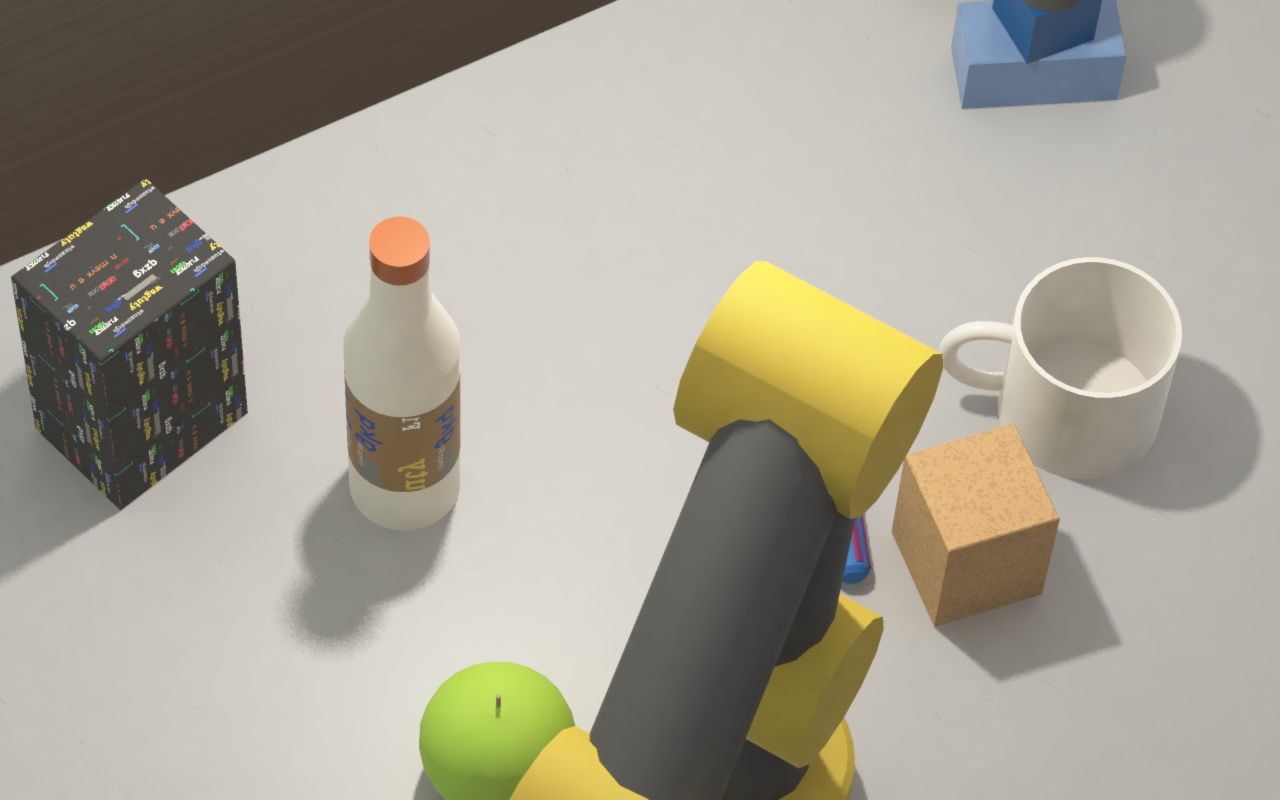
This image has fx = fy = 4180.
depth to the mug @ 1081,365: 7.6 feet
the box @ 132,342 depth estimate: 7.0 feet
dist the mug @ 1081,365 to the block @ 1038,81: 0.6 feet
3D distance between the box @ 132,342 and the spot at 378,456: 0.5 feet
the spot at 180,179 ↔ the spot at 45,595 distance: 2.4 feet
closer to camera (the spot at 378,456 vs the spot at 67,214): The spot at 378,456
